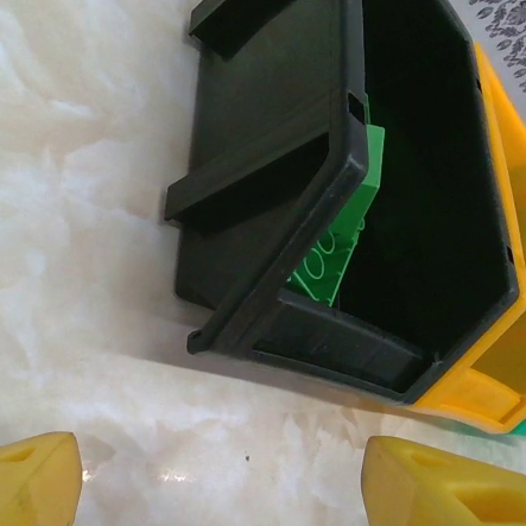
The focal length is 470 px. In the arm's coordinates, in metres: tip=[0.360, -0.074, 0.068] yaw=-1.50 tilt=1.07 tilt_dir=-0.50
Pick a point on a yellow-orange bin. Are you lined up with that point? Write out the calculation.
Yellow-orange bin: pixel (517, 261)
Where the gripper would land if lowered vertically: (85, 459)
Offset right in the image ~ 0.137 m
Offset up in the image ~ 0.077 m
Image right, in the arm's axes = (cos(yaw), sin(yaw)) = (cos(-1.50), sin(-1.50)) = (0.071, -0.997)
Image up, in the arm's axes = (-sin(yaw), cos(yaw)) = (0.997, 0.071)
Move = offset right * image right + offset up * image up = 0.137 * (0.071, -0.997) + 0.077 * (0.997, 0.071) = (0.086, -0.131) m
New position = tip + move = (0.360, -0.074) + (0.086, -0.131) = (0.446, -0.205) m
Length of the move = sqrt(0.086**2 + (-0.131)**2) = 0.157 m
Lined up (within 0.02 m)? 0.157 >= 0.02, so no
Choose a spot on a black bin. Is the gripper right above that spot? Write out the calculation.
Black bin: pixel (321, 190)
Where the gripper would land if lowered vertically: (85, 459)
Offset right in the image ~ 0.014 m
Offset up in the image ~ 0.061 m
Image right, in the arm's axes = (cos(yaw), sin(yaw)) = (cos(-1.50), sin(-1.50)) = (0.071, -0.997)
Image up, in the arm's axes = (-sin(yaw), cos(yaw)) = (0.997, 0.071)
Move = offset right * image right + offset up * image up = 0.014 * (0.071, -0.997) + 0.061 * (0.997, 0.071) = (0.062, -0.010) m
New position = tip + move = (0.360, -0.074) + (0.062, -0.010) = (0.422, -0.084) m
Length of the move = sqrt(0.062**2 + (-0.010)**2) = 0.063 m
Lined up (within 0.02 m)? 0.063 >= 0.02, so no
